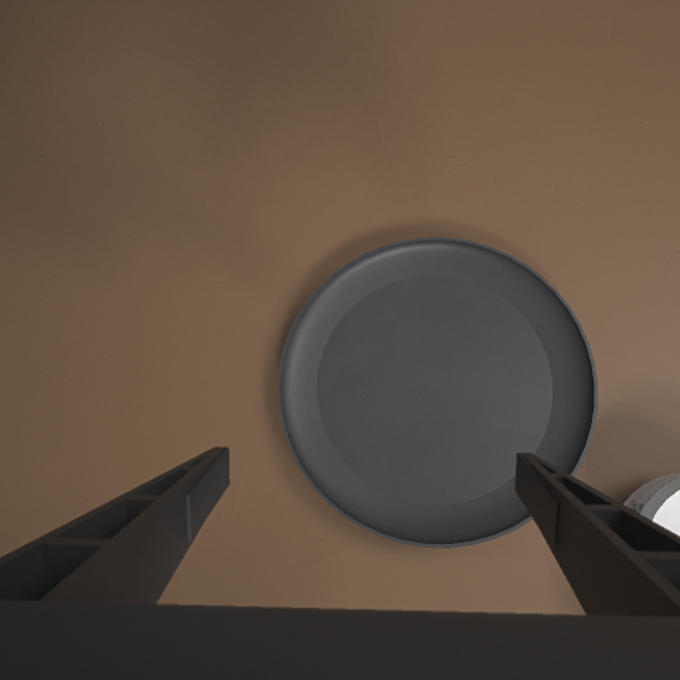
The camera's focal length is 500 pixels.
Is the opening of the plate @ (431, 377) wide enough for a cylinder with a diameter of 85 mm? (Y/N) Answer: Y
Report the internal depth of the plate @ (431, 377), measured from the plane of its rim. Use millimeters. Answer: 10
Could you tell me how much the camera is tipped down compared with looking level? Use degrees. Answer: 70
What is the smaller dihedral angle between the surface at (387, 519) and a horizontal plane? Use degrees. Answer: 23
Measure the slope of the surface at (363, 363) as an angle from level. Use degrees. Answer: 0
